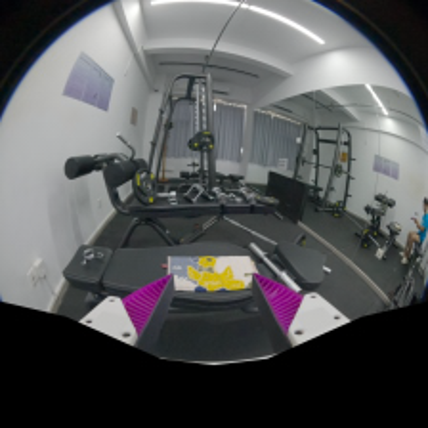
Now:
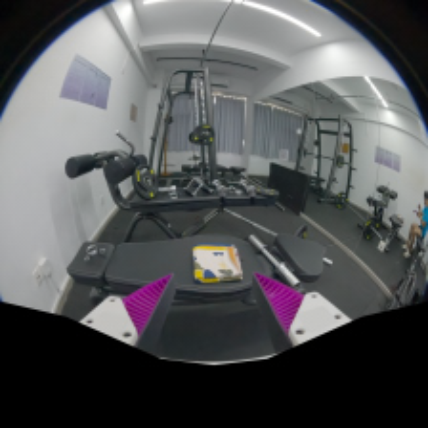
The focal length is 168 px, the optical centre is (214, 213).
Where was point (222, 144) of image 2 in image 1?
[221, 151]
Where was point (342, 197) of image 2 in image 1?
[340, 206]
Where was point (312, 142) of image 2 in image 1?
[310, 151]
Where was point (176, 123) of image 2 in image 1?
[176, 128]
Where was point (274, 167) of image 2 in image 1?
[272, 175]
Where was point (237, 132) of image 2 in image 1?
[236, 140]
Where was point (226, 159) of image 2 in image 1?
[224, 167]
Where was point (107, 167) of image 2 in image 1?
[107, 169]
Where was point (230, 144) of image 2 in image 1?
[228, 151]
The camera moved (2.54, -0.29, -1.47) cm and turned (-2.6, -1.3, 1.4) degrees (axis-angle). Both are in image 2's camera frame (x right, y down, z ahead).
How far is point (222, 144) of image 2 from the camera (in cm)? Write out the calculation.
Match in image 1: (221, 151)
Lens distortion: too large to triangulate
Depth ~ 488.1 cm
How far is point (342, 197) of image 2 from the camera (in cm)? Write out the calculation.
Match in image 1: (340, 206)
Lens distortion: too large to triangulate
Depth ~ 326.5 cm
